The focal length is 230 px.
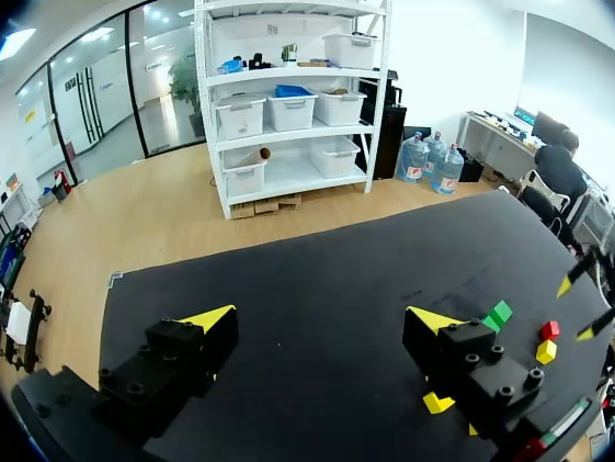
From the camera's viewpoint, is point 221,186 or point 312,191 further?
point 312,191

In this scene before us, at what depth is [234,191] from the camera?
1.54 metres

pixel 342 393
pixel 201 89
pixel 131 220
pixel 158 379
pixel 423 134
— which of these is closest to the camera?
pixel 158 379

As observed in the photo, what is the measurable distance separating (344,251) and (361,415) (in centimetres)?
27.5

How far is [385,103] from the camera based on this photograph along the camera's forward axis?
158.5cm

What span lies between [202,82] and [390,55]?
158.6cm

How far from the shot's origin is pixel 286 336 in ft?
0.97

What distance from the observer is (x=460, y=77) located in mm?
1679

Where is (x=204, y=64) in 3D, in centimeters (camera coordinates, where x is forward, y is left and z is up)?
(91.0, 57.0, 88.5)

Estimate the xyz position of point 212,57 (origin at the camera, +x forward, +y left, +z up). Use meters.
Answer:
(1.190, 0.697, 1.214)

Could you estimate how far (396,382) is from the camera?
0.24 m

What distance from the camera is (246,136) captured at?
1.29 metres

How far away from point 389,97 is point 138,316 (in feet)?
6.80

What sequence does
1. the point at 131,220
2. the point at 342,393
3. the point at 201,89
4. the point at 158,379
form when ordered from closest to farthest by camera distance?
1. the point at 158,379
2. the point at 342,393
3. the point at 201,89
4. the point at 131,220

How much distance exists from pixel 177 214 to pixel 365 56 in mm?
1787

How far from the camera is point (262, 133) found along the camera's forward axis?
131.7 cm

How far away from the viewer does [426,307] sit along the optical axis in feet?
1.04

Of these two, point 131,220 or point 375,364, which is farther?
point 131,220

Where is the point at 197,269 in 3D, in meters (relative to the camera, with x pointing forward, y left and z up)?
(0.375, 0.196, -0.069)

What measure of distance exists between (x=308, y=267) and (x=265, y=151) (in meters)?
1.16

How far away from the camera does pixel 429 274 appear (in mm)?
364

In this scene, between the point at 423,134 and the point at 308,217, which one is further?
the point at 423,134

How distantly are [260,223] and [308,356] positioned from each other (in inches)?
54.01
